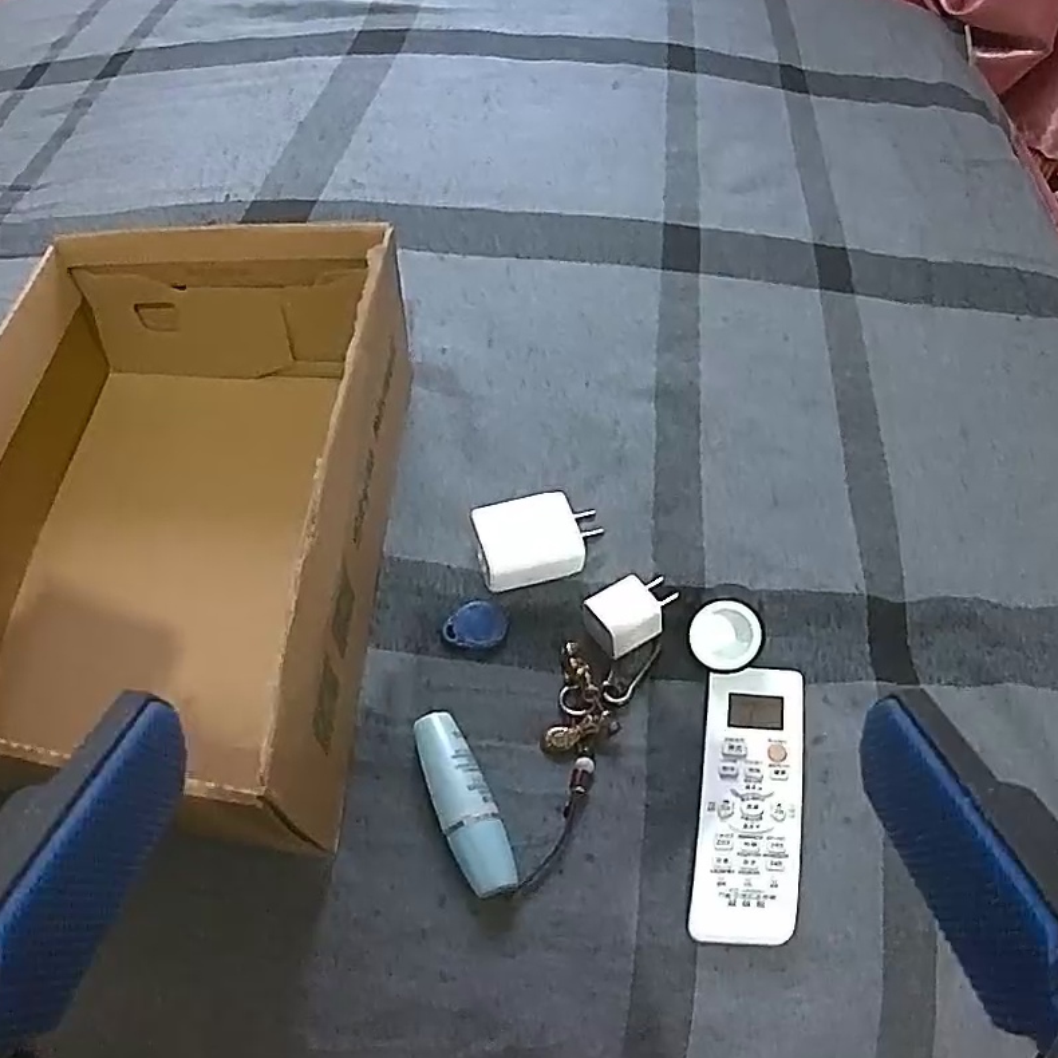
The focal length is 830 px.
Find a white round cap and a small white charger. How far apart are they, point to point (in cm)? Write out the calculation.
White round cap: at (726, 640), depth ≈ 37.6 cm
Small white charger: at (532, 537), depth ≈ 41.9 cm
Difference across the image ≈ 10.2 cm
Depth difference = 41.9 − 37.6 = 4.3 cm
Total distance = √(difference across the image² + depth difference²) = √(10.2² + 4.3²) = 11.1 cm
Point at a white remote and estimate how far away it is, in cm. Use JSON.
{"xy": [747, 845], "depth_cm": 32.7}
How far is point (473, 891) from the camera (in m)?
0.327
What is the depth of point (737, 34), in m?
0.779
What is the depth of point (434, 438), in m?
0.477
